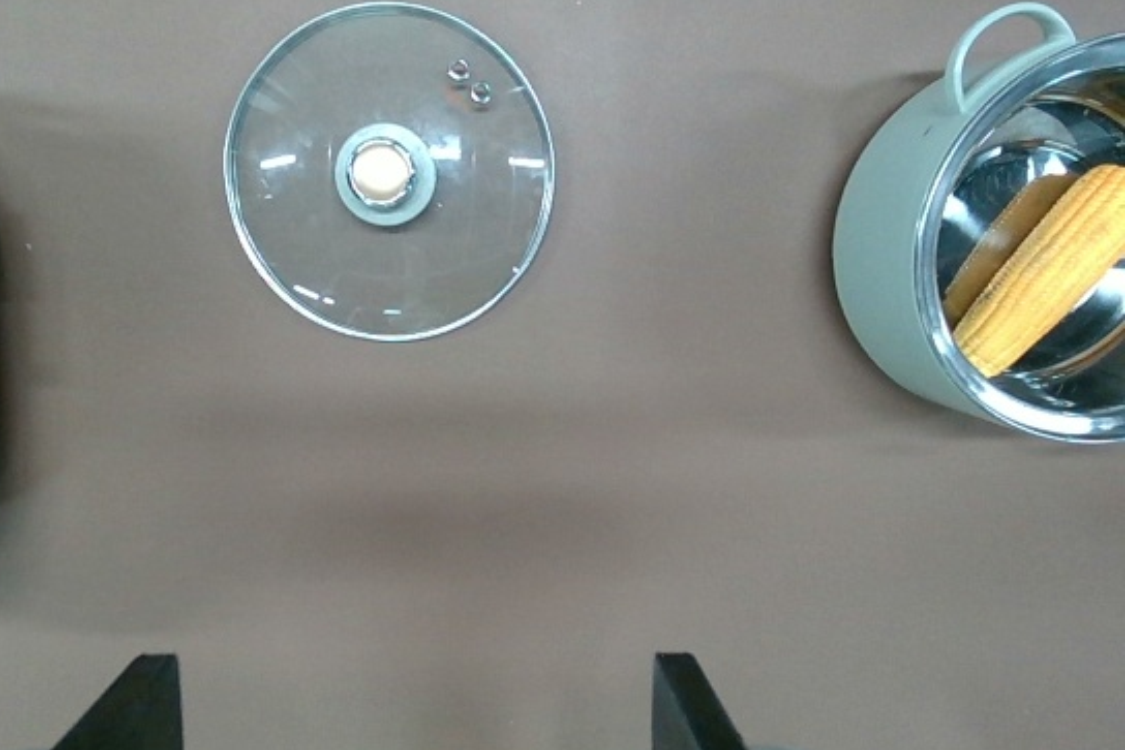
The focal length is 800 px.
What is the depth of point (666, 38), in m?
0.564
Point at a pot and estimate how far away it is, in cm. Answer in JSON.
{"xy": [966, 143], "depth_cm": 45.2}
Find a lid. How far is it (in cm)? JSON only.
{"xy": [391, 158], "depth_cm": 53.1}
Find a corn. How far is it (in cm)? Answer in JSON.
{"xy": [1072, 246], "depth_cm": 51.7}
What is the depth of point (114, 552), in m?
0.640
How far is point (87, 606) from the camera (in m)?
0.649
